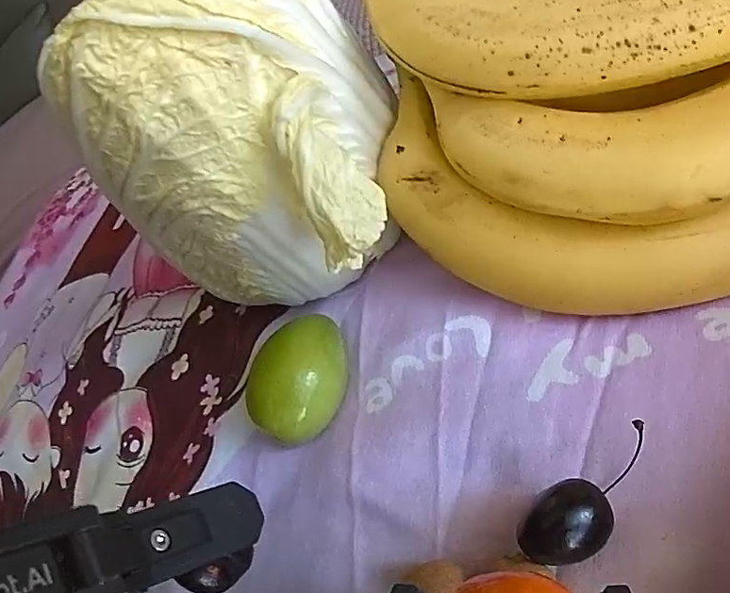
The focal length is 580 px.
From the viewpoint of this photo, point (x=164, y=472) is 0.263 m away.
Between point (x=546, y=504) and point (x=287, y=172), the one that lies farther from the camera is point (x=287, y=172).
The front-to-back separation from point (x=96, y=443) back to point (x=49, y=326) is 0.086 m.
The camera depth at point (x=103, y=444) is 0.300 m.
The camera depth at point (x=721, y=512) is 0.136 m.
The real-world distance between point (x=287, y=172) and point (x=49, y=326) is approximately 0.306 m.
From point (x=96, y=443) to point (x=546, y=504) it is 0.262 m.
